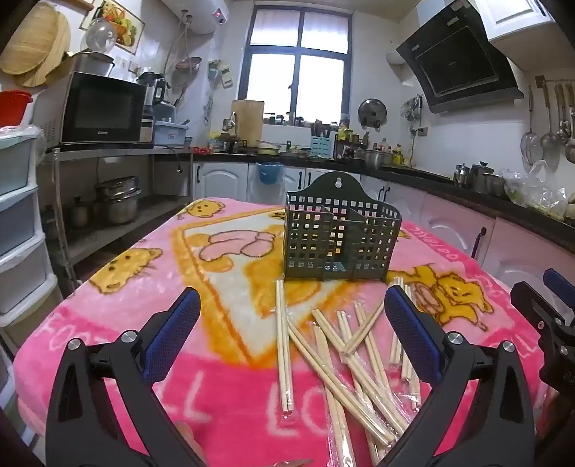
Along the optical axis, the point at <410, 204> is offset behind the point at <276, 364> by 0.717 m.
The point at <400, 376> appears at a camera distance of 0.162 m.
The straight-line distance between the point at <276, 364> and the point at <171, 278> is 0.204 m.
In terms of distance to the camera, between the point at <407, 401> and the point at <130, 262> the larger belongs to the point at <130, 262>.
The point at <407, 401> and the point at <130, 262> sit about 0.428 m from each other.
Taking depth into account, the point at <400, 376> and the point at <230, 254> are 0.331 m apart.
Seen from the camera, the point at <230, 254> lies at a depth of 0.398 m.
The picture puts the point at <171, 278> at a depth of 0.297 m.
